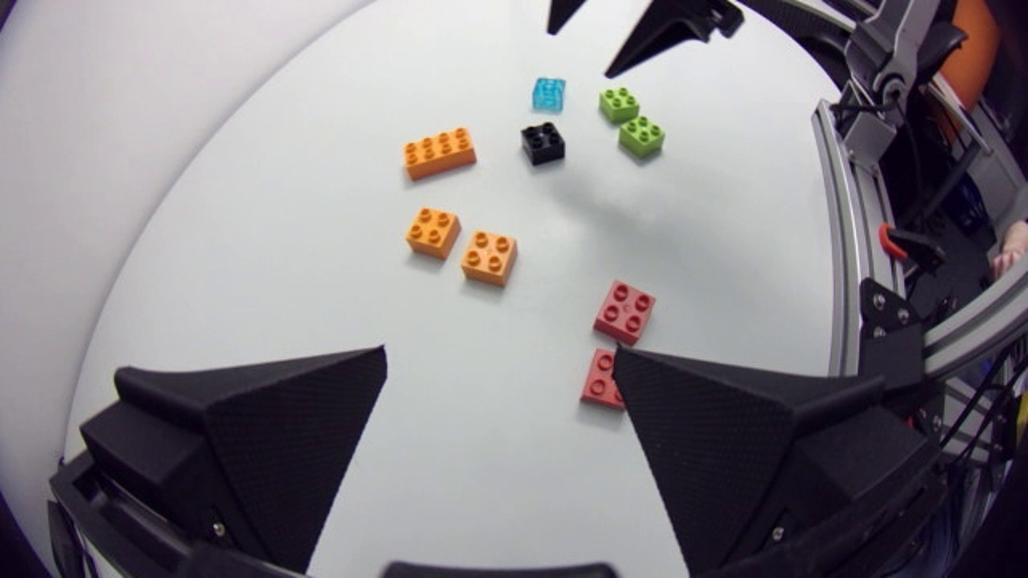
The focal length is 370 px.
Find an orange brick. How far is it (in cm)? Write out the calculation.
Location: (444, 151)
Edge pixels: (406, 162), (470, 143)
Size in the image = √((470 − 406)² + (162 − 143)²) = 67 px
Real size ≈ 6.0 cm
Depth = focal length × real size / size in the image = 370 × 6.0 / 67 = 33.1 cm
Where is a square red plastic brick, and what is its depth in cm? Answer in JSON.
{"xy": [622, 315], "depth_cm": 22.3}
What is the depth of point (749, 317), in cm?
22.4
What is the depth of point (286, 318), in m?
0.273
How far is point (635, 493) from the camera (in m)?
0.182
